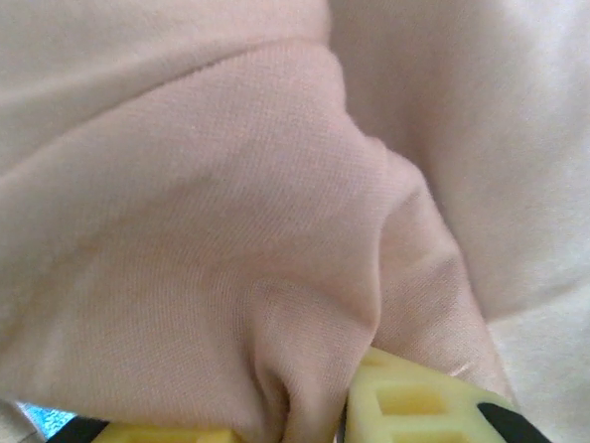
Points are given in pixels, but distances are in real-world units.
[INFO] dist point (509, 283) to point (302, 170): 3 inches
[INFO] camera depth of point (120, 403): 3 inches
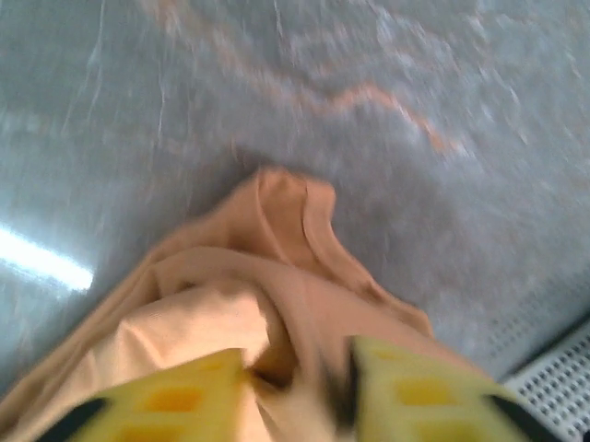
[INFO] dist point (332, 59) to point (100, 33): 3 inches
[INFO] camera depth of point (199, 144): 5 inches
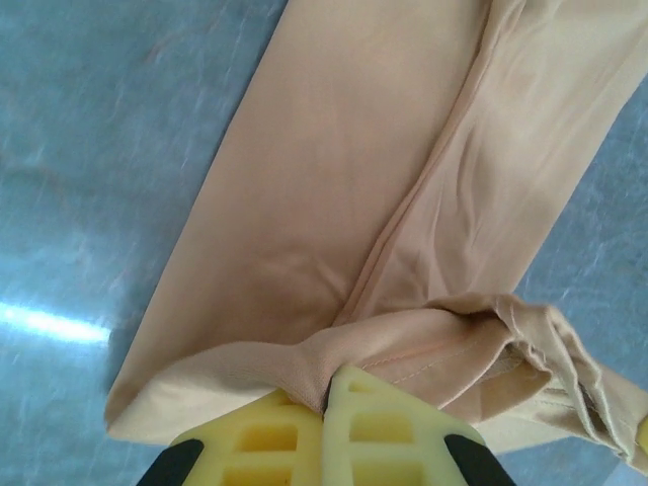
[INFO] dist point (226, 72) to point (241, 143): 1 inch
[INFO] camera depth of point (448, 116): 8 inches
